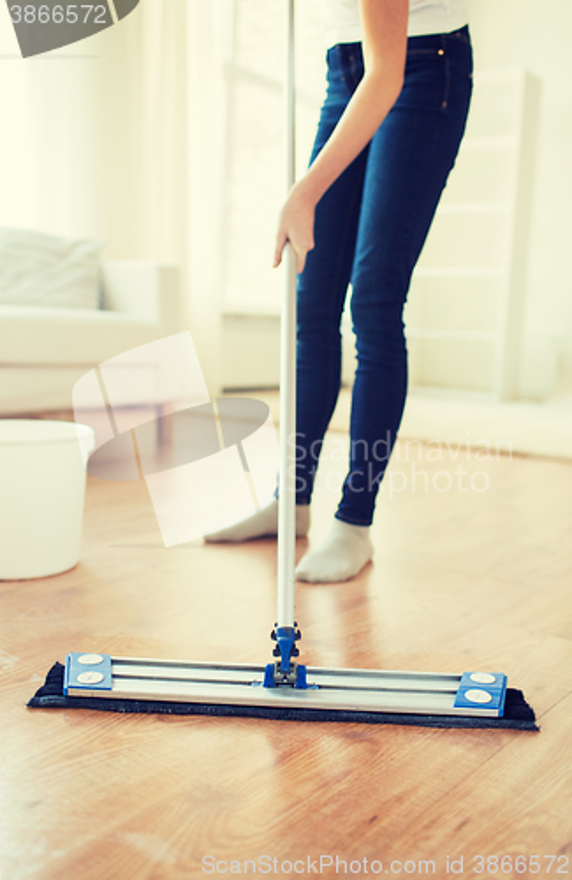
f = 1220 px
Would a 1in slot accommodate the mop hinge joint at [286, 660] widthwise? Nope
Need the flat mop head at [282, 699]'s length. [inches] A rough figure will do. About 24in, I think.
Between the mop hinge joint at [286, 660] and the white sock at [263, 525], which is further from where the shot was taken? My answer is the white sock.
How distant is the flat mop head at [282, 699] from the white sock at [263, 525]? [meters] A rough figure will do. Around 0.80m, point to point.
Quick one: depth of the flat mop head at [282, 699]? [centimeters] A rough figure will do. The camera is 150cm from the flat mop head at [282, 699].
